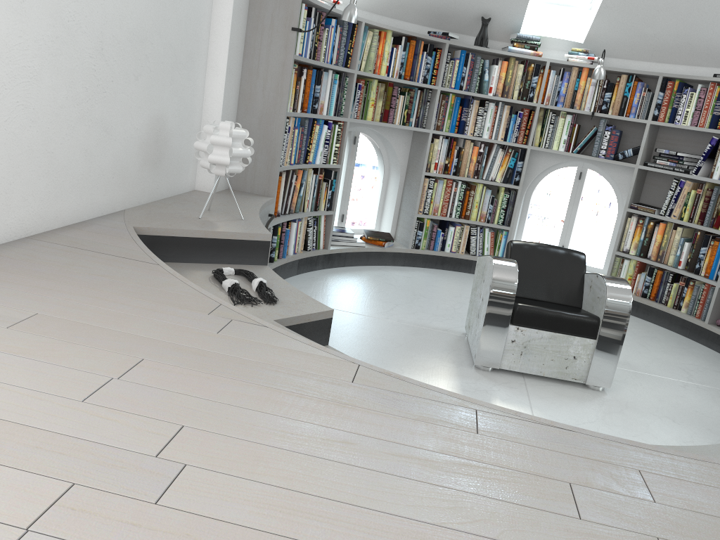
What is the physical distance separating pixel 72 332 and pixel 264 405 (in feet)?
2.06

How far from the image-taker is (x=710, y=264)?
496cm

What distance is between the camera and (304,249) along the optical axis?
514 cm

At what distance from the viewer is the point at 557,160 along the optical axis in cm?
599

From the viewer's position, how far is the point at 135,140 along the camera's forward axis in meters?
3.25

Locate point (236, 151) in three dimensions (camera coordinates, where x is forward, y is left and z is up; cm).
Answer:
(326, 65, 52)

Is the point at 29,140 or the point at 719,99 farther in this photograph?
the point at 719,99

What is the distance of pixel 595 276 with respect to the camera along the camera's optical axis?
3.84m

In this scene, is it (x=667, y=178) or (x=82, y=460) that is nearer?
(x=82, y=460)

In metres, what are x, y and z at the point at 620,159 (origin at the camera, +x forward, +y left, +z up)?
(5.48, -2.29, 0.81)

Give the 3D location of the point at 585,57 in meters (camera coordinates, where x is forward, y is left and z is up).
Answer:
(5.46, -1.97, 1.70)

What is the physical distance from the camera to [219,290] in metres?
2.80

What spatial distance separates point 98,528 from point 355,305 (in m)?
3.52

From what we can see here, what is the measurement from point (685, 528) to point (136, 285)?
178 cm

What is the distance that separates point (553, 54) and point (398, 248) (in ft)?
7.60

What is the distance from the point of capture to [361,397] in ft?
5.39

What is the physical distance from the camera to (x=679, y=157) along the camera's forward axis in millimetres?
5188

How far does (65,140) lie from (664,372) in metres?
3.88

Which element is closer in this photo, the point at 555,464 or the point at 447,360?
the point at 555,464

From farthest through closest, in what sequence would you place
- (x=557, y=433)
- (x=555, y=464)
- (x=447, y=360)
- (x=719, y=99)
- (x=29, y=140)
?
1. (x=719, y=99)
2. (x=447, y=360)
3. (x=29, y=140)
4. (x=557, y=433)
5. (x=555, y=464)

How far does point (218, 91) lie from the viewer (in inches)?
157

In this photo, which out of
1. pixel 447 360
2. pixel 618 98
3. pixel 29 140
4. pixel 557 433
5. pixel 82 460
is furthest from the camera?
pixel 618 98

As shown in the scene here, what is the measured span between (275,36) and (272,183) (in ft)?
3.19
